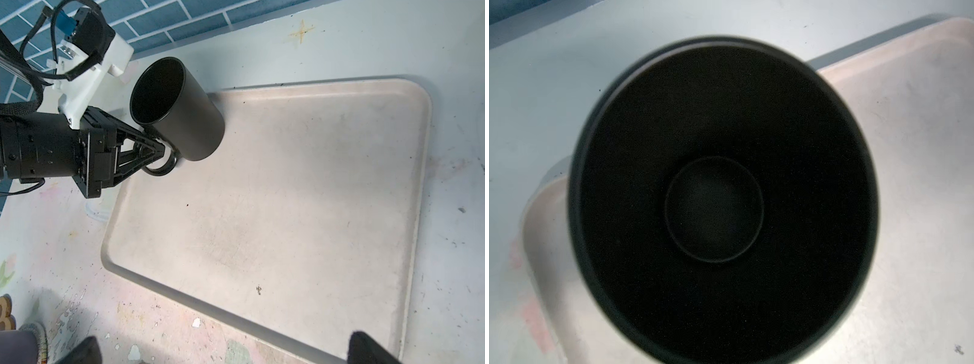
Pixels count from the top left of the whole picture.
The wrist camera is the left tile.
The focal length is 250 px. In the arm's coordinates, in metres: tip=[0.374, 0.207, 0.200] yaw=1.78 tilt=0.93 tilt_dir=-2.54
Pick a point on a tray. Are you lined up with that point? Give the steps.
Tray: at (283, 220)
Spot straight below the gripper: (306, 320)
Gap right in the picture ≈ -0.011 m
Gap up in the picture ≈ 0.096 m
Picture right, in the arm's axes = (cos(yaw), sin(yaw)) = (cos(1.78), sin(1.78)) = (-0.208, 0.978)
Picture up, in the arm's axes = (-sin(yaw), cos(yaw)) = (-0.978, -0.208)
Move = gap right × picture right + gap up × picture up = -0.011 × (-0.208, 0.978) + 0.096 × (-0.978, -0.208) = (-0.092, -0.031) m
New position = tip + move = (0.374, 0.207) + (-0.092, -0.031) = (0.282, 0.176) m
Length of the move = √((-0.092)² + (-0.031)²) = 0.097 m
Lined up (within 0.02 m)? 0.097 ≥ 0.02, so no
